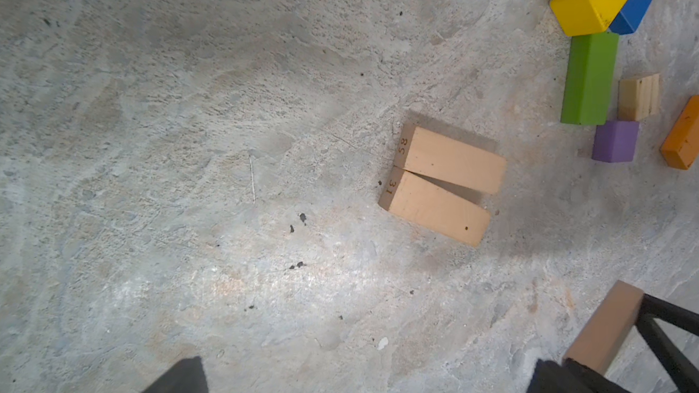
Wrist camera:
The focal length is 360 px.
1. How far away is the plain tan wooden bar at pixel [435, 156] from the hand's fingertips, in mm?
138 mm
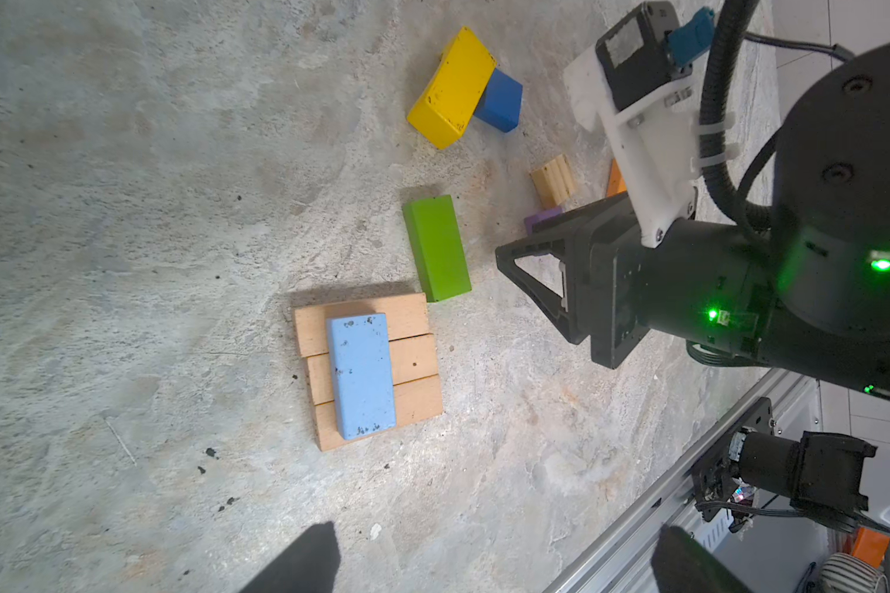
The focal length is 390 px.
2. How far away is the green bar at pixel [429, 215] from the hand's fingertips, in mm?
192 mm
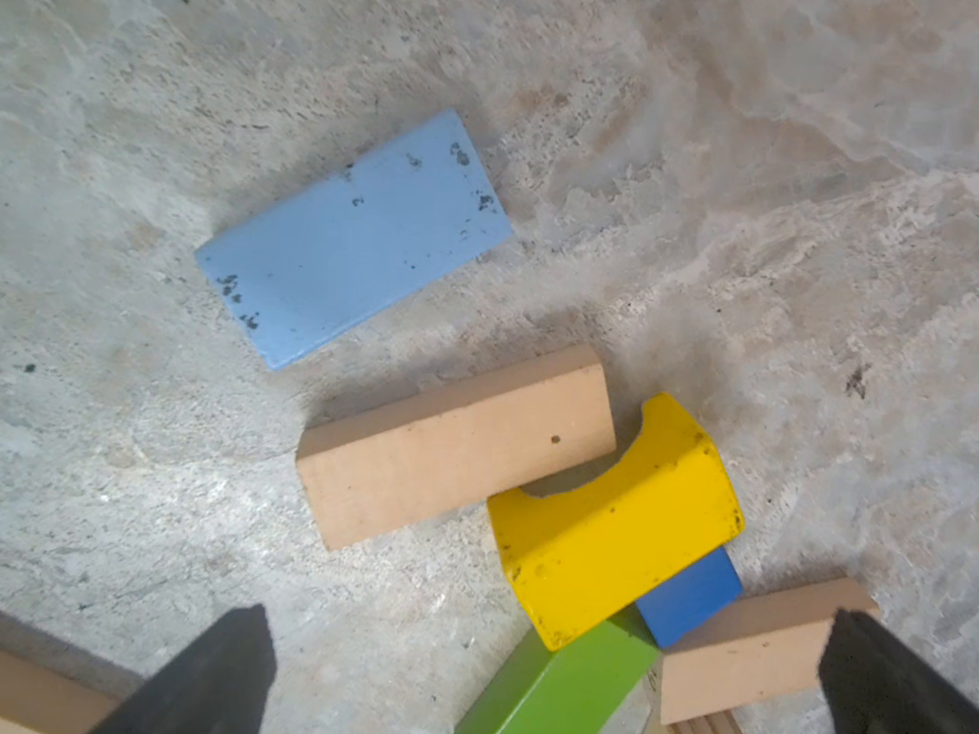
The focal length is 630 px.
3. How far away is the dark-blue cube at pixel [678, 607] from the hand's fingertips, in mm?
100 mm
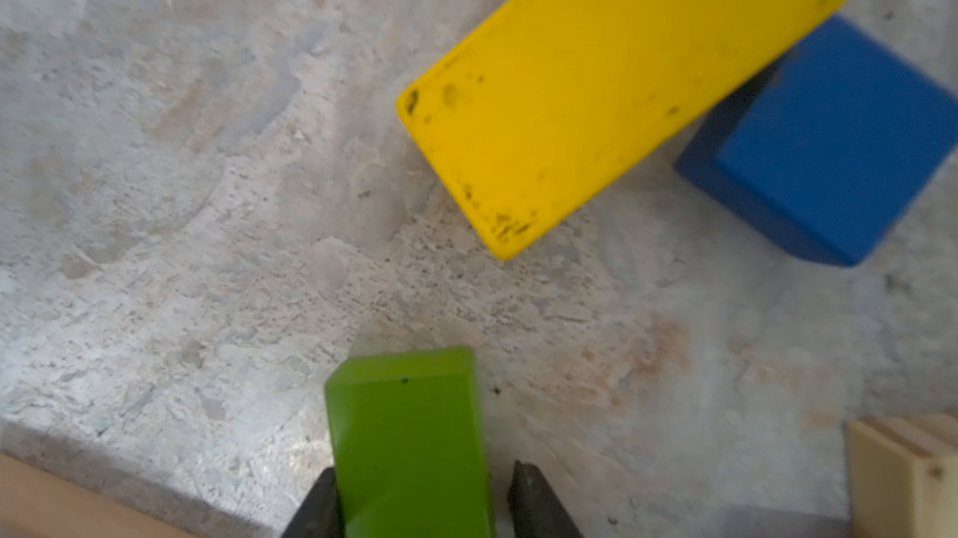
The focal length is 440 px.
4. How far away is the dark-blue cube at pixel [817, 151] from the hand's fingertips, in mm?
94 mm
